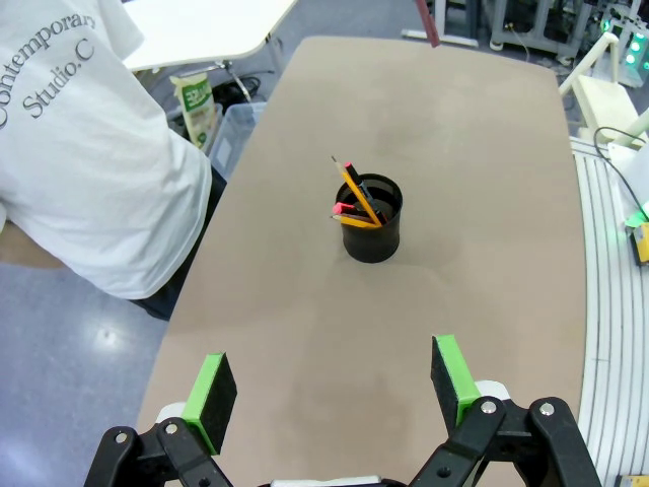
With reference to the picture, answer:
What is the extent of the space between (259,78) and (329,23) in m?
0.80

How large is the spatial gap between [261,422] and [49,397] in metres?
1.83

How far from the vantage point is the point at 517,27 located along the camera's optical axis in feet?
6.10

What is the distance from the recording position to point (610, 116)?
82.9 centimetres

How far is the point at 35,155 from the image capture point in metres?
0.38

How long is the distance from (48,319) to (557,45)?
11.614ft

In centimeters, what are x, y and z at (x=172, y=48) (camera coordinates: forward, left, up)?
(89.2, 44.2, 58.4)

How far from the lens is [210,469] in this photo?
7.8 centimetres

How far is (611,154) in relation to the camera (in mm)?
684

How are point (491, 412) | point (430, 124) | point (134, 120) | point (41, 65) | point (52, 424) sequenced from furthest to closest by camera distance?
point (52, 424), point (430, 124), point (134, 120), point (41, 65), point (491, 412)

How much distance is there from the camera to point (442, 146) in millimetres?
595

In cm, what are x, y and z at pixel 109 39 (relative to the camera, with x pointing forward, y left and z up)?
(48.6, 37.6, 36.6)

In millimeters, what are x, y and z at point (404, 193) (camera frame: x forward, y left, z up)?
(562, -123, 88)

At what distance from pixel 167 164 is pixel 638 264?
0.95 m

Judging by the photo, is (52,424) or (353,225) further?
(52,424)

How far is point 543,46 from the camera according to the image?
182.3cm

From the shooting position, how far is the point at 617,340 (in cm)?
52.3

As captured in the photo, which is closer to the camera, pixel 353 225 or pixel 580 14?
pixel 353 225

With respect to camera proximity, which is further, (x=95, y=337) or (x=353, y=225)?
(x=95, y=337)

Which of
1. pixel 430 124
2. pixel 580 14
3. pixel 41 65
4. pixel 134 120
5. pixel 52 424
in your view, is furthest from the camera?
pixel 580 14

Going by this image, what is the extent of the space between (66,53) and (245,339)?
0.48 m

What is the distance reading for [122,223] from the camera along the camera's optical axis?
0.55m

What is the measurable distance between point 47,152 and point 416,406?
0.59m
